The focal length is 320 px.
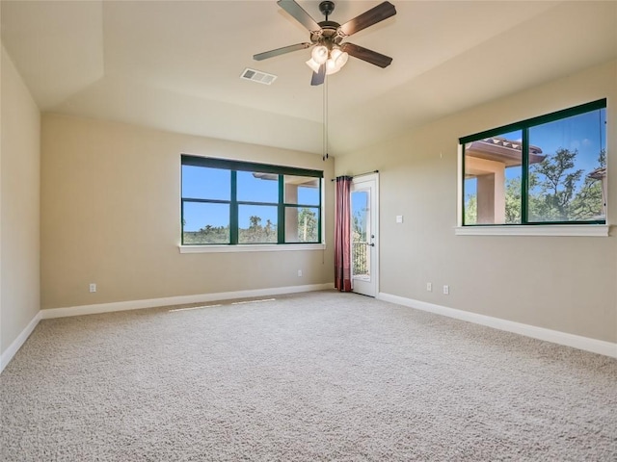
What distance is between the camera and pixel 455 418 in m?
2.00

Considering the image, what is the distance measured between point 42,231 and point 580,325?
20.6ft

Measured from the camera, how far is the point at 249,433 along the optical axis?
1.85 m

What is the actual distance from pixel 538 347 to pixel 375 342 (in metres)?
1.59

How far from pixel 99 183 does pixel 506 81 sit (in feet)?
17.3

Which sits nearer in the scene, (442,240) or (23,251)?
(23,251)

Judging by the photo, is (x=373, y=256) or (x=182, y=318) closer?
(x=182, y=318)

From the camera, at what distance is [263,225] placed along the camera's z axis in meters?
5.92

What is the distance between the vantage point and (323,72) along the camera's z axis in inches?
115

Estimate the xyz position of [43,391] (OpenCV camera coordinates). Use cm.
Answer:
(-189, 115, 232)

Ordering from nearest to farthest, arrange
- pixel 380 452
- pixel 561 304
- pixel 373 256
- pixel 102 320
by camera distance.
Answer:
pixel 380 452 → pixel 561 304 → pixel 102 320 → pixel 373 256

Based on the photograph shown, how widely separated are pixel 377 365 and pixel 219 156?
4128 mm

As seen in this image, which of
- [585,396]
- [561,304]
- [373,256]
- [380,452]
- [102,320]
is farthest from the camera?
[373,256]

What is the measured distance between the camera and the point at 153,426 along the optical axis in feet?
6.24

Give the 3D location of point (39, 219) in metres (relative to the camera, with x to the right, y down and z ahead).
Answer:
(-3.45, -0.14, 4.14)

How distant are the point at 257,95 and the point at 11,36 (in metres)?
2.47

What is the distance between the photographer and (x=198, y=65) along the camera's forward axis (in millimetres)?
3555

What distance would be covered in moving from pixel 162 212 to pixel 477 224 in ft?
14.7

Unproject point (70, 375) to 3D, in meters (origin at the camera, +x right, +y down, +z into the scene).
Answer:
(-1.89, 1.15, 2.58)

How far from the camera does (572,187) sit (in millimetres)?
3314

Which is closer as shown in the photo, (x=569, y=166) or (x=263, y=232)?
(x=569, y=166)

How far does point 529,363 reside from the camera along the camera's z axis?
2834mm

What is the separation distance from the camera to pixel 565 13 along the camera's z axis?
267 cm
